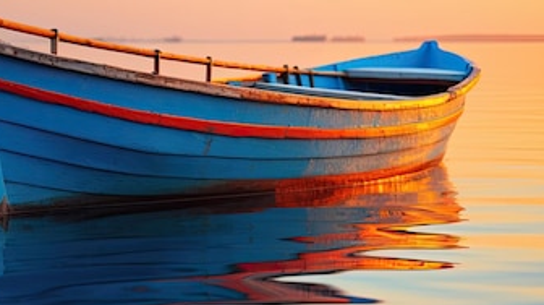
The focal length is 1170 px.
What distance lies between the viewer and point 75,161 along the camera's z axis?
11666 millimetres

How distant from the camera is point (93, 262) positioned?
31.1 ft

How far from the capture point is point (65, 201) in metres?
11.9

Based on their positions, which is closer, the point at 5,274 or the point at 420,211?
the point at 5,274

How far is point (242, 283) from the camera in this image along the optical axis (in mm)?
8735

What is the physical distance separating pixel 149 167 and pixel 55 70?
167cm

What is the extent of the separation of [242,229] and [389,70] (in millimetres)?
8617

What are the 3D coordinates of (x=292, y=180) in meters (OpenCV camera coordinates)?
(0.24, 0.34, 14.07)

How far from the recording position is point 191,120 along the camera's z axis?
12.2 meters

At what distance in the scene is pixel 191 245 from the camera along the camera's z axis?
34.3 feet

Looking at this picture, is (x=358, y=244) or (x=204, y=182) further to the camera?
(x=204, y=182)

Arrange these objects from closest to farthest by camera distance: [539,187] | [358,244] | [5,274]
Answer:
[5,274], [358,244], [539,187]

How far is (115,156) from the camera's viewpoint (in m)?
11.9

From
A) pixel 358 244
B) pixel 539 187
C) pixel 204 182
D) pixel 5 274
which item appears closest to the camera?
pixel 5 274

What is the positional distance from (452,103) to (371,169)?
8.20 ft

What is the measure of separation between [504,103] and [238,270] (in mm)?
27097

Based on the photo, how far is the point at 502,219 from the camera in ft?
40.5

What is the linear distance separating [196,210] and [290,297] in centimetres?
465

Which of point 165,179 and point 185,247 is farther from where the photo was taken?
point 165,179

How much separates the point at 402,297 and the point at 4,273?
10.1 ft

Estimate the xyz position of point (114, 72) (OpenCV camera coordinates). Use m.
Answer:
(-1.52, -0.77, 11.29)

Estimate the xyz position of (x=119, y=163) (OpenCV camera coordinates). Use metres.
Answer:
(-1.57, 0.11, 11.97)

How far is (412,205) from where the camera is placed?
1374 cm
